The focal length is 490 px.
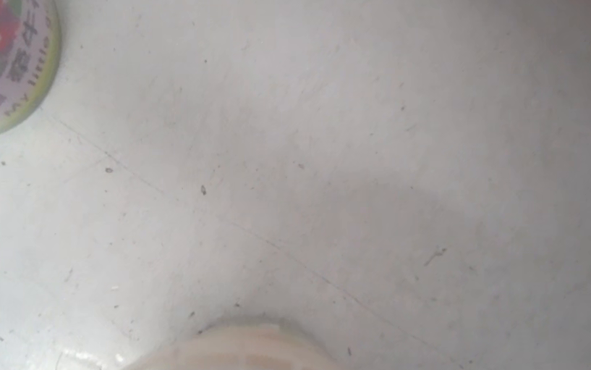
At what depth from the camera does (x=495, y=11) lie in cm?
13.6

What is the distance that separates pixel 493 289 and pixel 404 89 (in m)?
0.054

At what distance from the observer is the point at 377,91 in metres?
0.133

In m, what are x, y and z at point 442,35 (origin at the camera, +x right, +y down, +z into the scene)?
(0.037, -0.035, 0.135)

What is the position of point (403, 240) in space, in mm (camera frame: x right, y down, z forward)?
(28, 14, 133)

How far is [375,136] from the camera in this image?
0.436 ft

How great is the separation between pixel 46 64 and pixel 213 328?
0.078 m

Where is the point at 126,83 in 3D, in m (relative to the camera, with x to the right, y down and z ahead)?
(-0.047, -0.025, 0.130)

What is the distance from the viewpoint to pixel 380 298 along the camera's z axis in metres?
0.132

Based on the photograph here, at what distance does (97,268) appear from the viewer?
127 millimetres

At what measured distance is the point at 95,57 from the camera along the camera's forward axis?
0.424ft

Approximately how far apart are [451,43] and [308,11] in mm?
38

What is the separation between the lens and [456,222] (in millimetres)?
133

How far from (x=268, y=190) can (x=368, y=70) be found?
3.9cm

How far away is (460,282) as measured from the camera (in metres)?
0.133

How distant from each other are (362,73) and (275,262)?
0.170ft

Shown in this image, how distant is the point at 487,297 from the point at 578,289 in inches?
0.90

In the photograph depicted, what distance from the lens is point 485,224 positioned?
0.439ft
